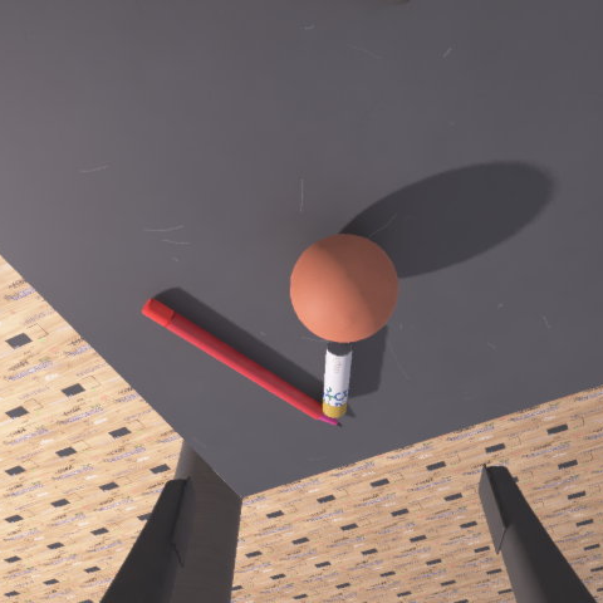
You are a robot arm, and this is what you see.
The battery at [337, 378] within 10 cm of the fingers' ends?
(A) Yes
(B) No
B
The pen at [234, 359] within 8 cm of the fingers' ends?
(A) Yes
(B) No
B
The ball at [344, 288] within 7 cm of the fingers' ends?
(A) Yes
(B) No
B
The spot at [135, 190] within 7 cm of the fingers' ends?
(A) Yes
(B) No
B
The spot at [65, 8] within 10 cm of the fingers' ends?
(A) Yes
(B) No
B
